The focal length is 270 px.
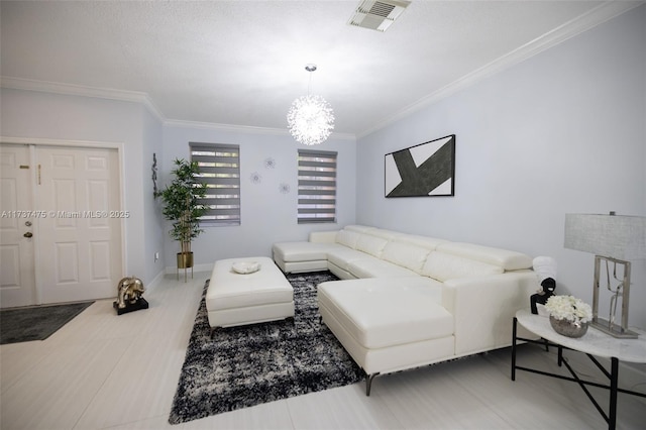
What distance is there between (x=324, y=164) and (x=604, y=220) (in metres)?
4.59

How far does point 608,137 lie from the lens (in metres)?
1.97

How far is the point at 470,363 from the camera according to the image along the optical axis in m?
2.13

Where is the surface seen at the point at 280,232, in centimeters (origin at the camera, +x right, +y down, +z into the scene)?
(-86, 35, 536)

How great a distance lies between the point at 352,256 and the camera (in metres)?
4.04

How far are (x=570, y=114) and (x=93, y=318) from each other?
16.5 ft

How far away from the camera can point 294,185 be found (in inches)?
212

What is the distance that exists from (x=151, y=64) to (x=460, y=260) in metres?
3.73

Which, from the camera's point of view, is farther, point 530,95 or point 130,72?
point 130,72

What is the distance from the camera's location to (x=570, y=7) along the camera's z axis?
1945mm

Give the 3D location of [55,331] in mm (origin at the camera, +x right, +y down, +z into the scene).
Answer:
(-2649, 1153, 2650)

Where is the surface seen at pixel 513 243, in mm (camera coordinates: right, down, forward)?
(1878, 284, 2646)

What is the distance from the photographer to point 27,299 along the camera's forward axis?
3.29 m

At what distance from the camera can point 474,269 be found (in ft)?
8.22

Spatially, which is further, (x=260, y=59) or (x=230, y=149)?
(x=230, y=149)

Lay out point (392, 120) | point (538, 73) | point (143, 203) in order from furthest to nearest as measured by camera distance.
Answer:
point (392, 120) > point (143, 203) > point (538, 73)

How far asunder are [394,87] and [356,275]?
94.8 inches

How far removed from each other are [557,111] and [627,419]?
220cm

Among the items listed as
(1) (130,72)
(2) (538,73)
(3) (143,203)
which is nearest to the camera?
(2) (538,73)

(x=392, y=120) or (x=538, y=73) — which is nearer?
(x=538, y=73)

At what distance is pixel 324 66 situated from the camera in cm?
277

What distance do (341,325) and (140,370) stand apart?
1.57 m

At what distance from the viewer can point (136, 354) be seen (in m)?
2.25
